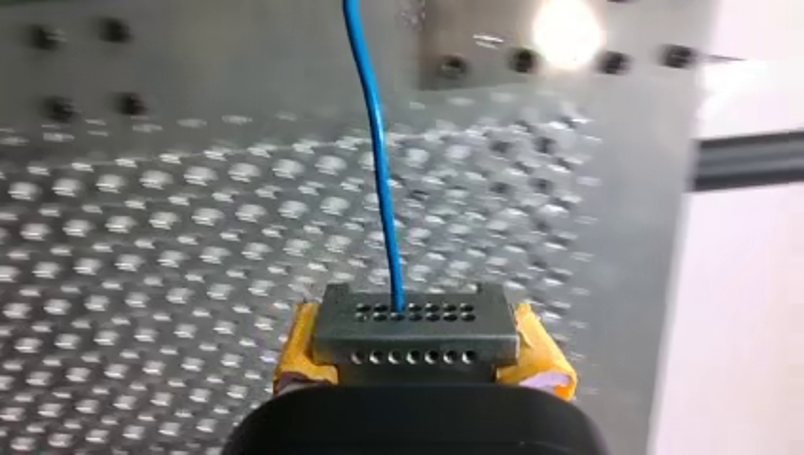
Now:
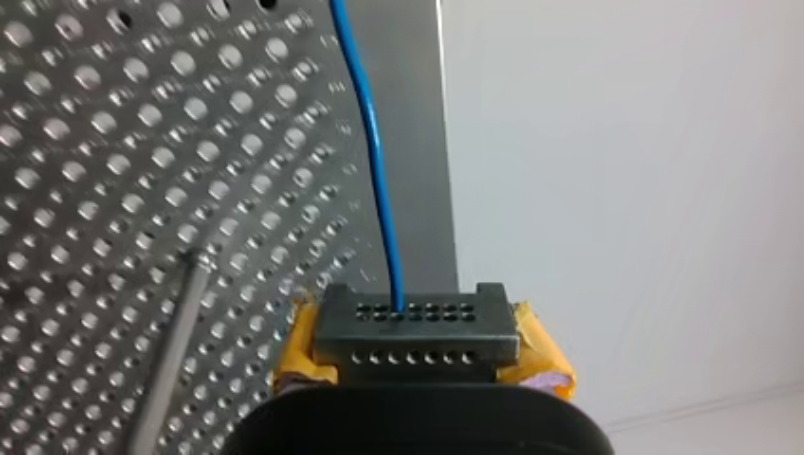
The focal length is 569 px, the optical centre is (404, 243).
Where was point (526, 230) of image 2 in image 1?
hidden
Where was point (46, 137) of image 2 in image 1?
hidden
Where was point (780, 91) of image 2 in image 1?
out of view
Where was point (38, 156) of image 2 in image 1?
hidden
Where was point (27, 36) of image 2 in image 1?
[348, 249]
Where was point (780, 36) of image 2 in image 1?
out of view
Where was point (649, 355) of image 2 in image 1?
out of view
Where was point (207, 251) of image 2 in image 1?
hidden
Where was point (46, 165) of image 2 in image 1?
hidden
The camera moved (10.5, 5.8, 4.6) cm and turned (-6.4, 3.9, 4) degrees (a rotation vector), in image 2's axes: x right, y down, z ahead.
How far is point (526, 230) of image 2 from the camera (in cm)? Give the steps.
Match in image 1: hidden, so can't triangulate
Depth by eye ~ 103.9 cm
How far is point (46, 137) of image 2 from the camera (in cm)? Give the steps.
Match in image 1: hidden, so can't triangulate
Depth by eye ~ 25.0 cm
